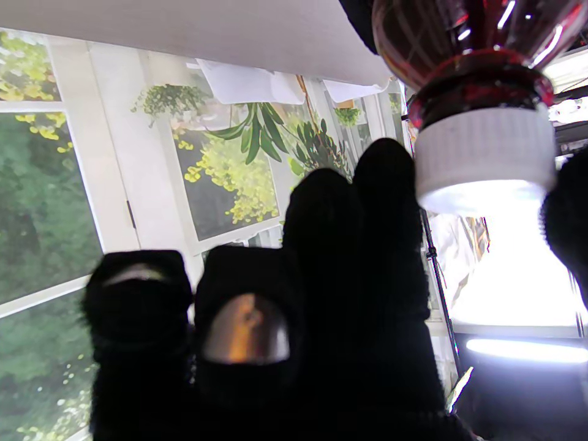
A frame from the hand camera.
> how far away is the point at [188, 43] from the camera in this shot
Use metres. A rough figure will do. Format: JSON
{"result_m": 0.5}
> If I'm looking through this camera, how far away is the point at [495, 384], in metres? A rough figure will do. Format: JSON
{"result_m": 2.7}
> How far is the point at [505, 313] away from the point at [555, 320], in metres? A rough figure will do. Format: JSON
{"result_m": 0.4}
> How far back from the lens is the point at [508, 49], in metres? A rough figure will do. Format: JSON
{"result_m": 0.1}
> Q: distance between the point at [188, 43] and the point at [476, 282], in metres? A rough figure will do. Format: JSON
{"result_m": 2.7}
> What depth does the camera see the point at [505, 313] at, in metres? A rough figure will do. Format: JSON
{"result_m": 3.0}
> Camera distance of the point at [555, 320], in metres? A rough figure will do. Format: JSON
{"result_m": 2.9}
